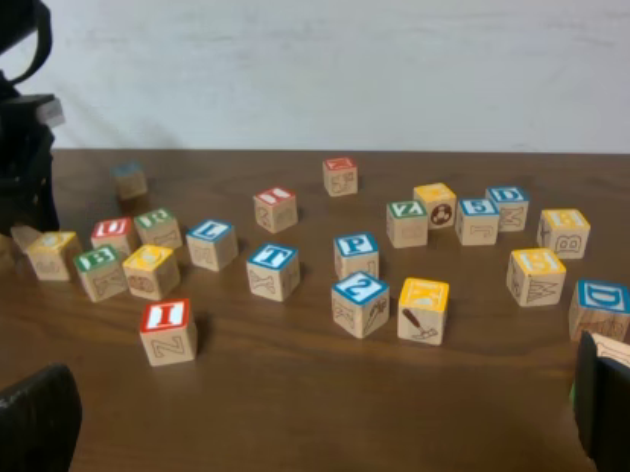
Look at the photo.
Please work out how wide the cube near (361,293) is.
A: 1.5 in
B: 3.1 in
A: 1.5 in
